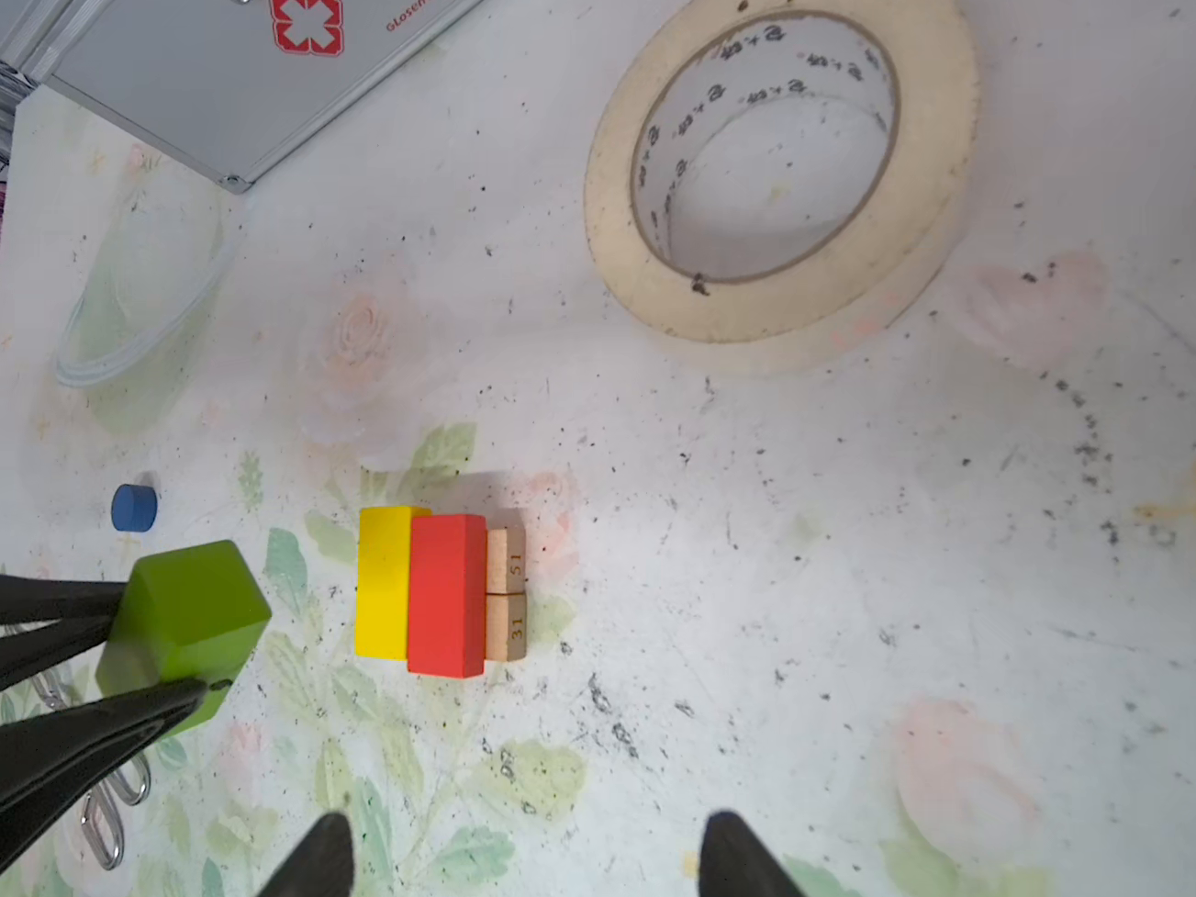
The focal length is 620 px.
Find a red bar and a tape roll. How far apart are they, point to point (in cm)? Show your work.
Red bar: at (448, 541), depth ~ 24.8 cm
Tape roll: at (821, 55), depth ~ 19.9 cm
Gap across the image ~ 19.7 cm
Depth gap = 24.8 - 19.9 = 4.9 cm
Total distance = sqrt(gap across the image**2 + depth gap**2) = sqrt(19.7**2 + 4.9**2) = 20.3 cm
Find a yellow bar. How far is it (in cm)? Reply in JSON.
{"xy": [381, 613], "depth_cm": 26.2}
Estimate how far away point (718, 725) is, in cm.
21.4
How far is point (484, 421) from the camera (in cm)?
28.1
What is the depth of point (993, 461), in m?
0.18
